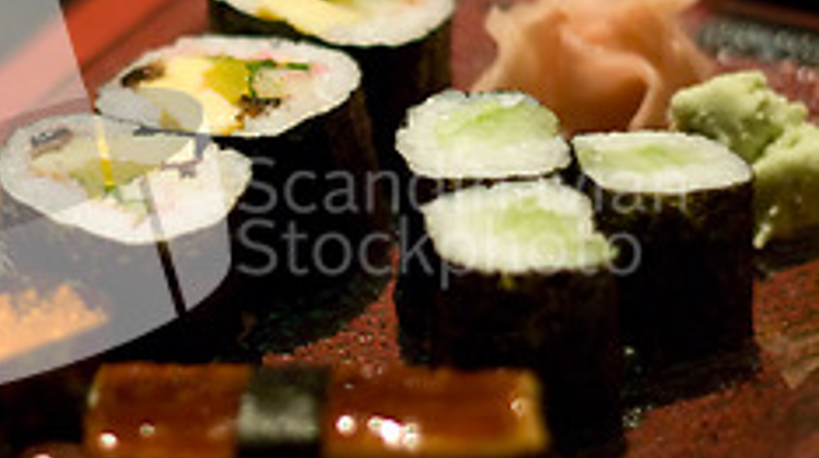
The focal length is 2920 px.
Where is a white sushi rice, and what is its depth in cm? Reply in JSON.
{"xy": [222, 117], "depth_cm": 51.6}
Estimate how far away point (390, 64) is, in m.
0.537
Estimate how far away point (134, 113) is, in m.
0.516
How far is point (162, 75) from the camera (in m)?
0.528
